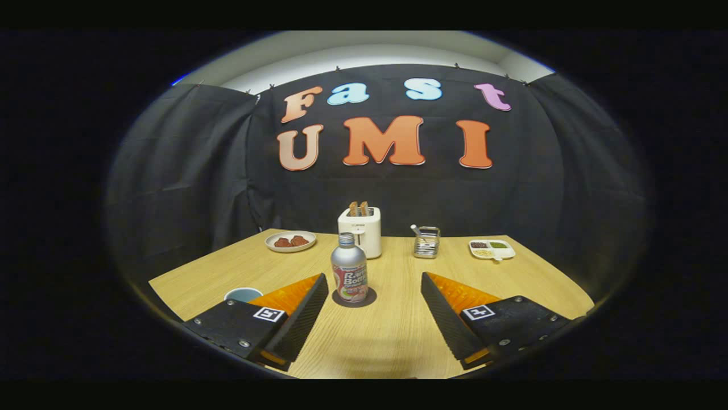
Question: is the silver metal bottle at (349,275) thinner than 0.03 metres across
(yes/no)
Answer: no

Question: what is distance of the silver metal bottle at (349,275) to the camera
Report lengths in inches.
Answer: 13.0 inches

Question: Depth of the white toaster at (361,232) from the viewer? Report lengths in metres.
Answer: 0.585 metres

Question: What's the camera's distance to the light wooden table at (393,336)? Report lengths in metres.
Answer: 0.247 metres

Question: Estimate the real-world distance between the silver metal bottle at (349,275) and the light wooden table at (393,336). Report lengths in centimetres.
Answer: 16.5 centimetres

